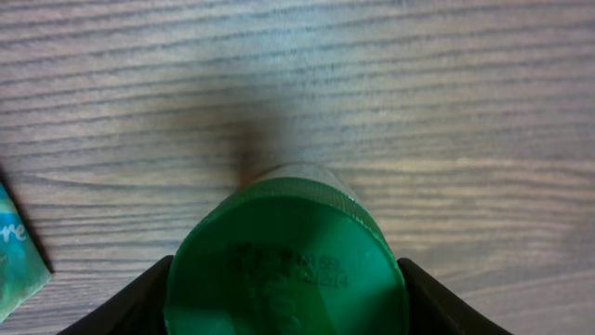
the point at <392, 310> z distance from camera:
7.1 cm
more remote of the point at <243, 215> and the point at <314, 37>:
The point at <314, 37>
camera-to-point at <127, 117> distance:
14.6 cm
